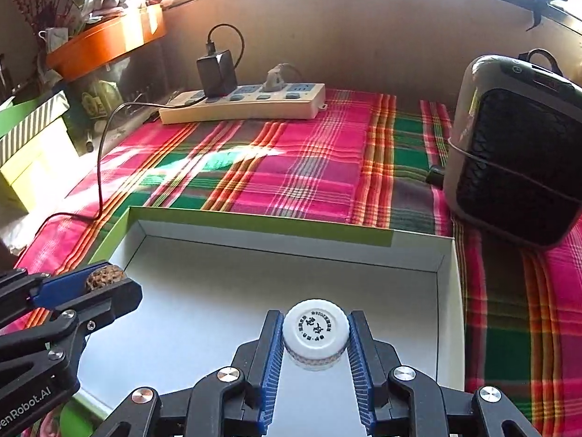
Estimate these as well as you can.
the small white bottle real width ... 0.026 m
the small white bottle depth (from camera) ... 0.108 m
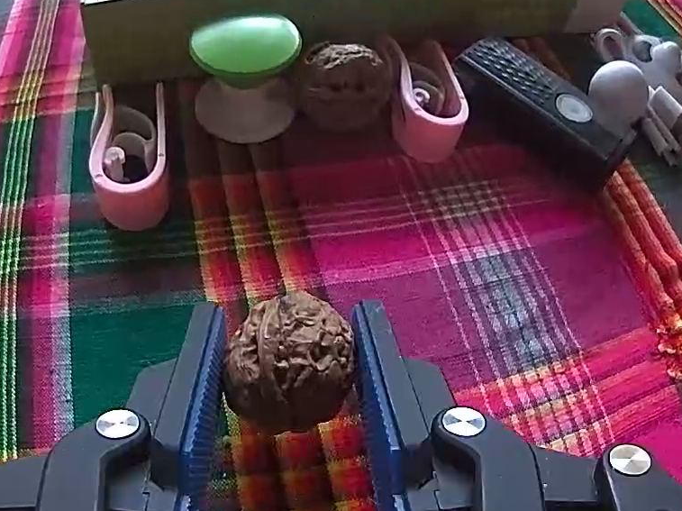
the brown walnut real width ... 0.026 m
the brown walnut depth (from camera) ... 0.100 m
